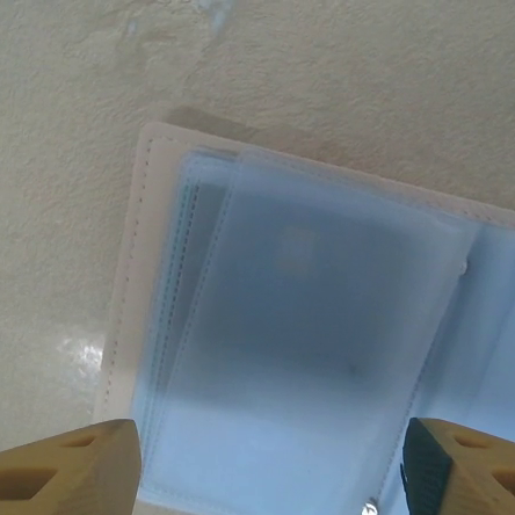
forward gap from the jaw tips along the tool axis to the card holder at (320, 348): 2.7 cm
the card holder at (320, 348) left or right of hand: Right
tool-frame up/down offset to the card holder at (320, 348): 0.3 cm up
